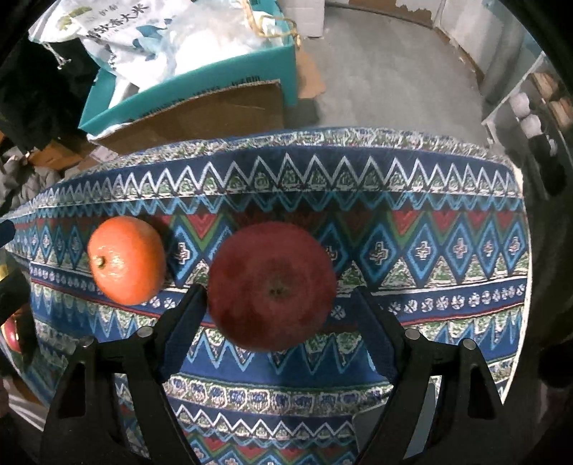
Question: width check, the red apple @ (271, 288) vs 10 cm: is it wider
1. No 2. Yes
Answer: 1

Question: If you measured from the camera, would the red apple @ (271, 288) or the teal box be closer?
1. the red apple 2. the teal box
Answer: 1

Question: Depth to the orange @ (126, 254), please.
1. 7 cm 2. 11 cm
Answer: 2

